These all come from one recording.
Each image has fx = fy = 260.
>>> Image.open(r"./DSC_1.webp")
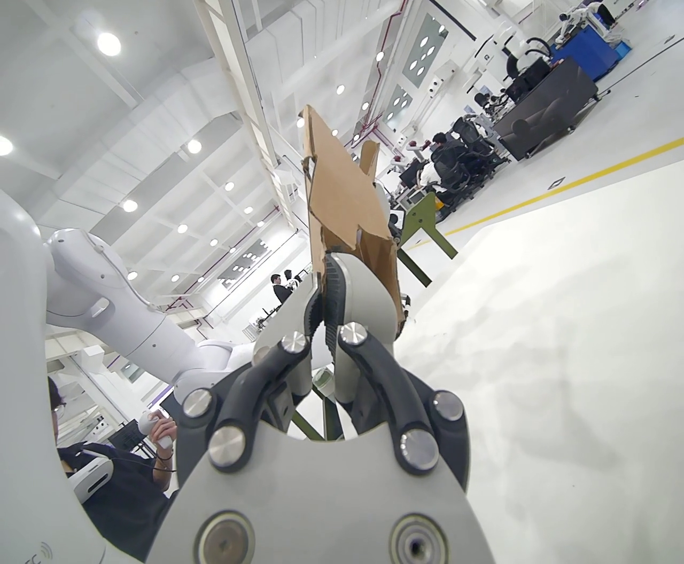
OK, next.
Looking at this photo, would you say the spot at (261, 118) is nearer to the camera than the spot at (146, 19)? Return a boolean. False
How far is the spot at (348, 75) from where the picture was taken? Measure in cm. 528
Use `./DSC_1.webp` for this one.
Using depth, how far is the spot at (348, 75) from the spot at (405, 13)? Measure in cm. 161
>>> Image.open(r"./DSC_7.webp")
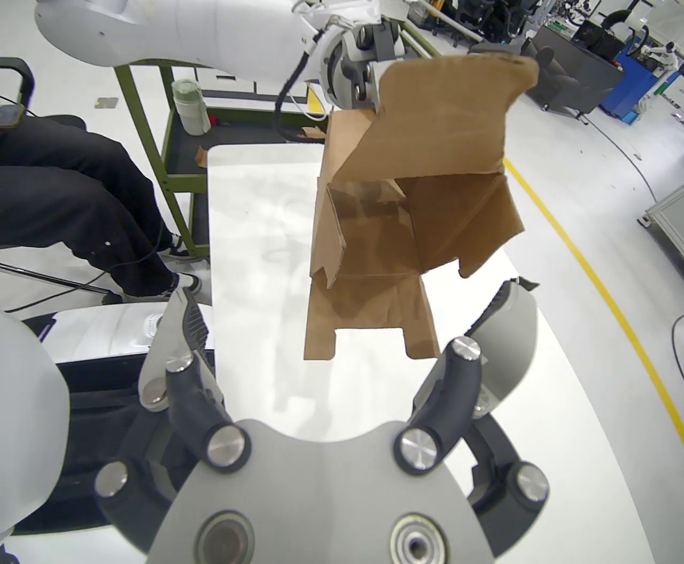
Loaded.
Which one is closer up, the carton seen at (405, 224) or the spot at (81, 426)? carton seen at (405, 224)
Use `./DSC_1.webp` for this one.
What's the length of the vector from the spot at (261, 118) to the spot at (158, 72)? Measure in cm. 154
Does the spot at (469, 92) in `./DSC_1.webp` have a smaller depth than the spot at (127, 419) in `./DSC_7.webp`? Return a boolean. False
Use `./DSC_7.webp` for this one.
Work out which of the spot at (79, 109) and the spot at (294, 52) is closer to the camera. spot at (294, 52)
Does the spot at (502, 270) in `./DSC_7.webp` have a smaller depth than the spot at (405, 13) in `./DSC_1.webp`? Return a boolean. True
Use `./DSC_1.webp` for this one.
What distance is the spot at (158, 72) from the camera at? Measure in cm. 298
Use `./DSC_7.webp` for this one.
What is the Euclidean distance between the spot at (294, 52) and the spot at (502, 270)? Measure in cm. 53
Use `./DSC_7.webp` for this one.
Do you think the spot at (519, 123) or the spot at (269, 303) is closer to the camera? spot at (269, 303)
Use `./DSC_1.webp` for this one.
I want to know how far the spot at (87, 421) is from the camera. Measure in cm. 407
